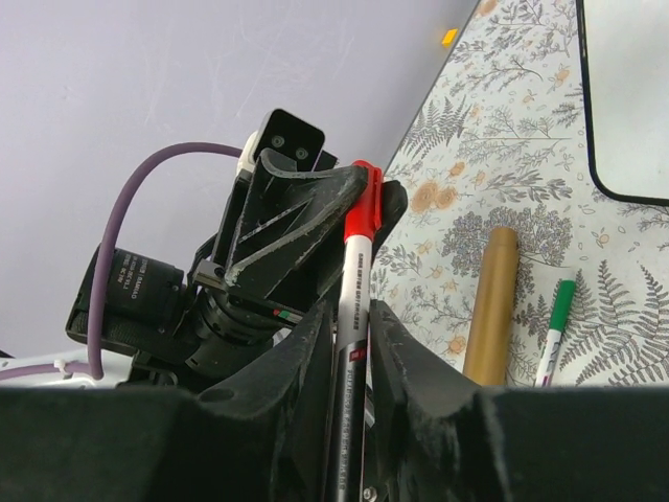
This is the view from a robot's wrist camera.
How much distance separates the camera from point (360, 334)? Measure in centimetres. Use a full sentence. Looking through the camera, point (360, 334) is about 13 cm away.
What's the distance between point (171, 137) and point (432, 298)? Measure in centimetres. Use a full sentence. The straight-line distance between point (171, 137) and point (432, 298) is 42 cm.
Estimate, in the real 3D scene, the distance from point (105, 45) to point (525, 131). Measure in centimetres. Use a full sentence. Measured point to point, point (105, 45) and point (525, 131) are 52 cm apart.
how far point (360, 334) from point (307, 206)
Measure in centimetres. Use a full sentence. The distance from point (360, 334) to point (307, 206) is 8 cm.
Estimate how far from the lens point (307, 206) is. Measure in centimetres. Use a full sentence. The distance from the camera to point (307, 206) is 20 cm.
Can you tell me whether point (105, 45) or point (575, 109) is closer to the camera? Use a full sentence. In the comparison between point (105, 45) and point (575, 109), the closer to the camera is point (575, 109).
Out of point (171, 137) and point (432, 298), which one is the farther away? Use a full sentence. Of point (171, 137) and point (432, 298), the camera is farther from point (171, 137).
What's the depth to point (525, 131)? Measure in centimetres. Use a full sentence. The camera is separated from point (525, 131) by 47 cm.
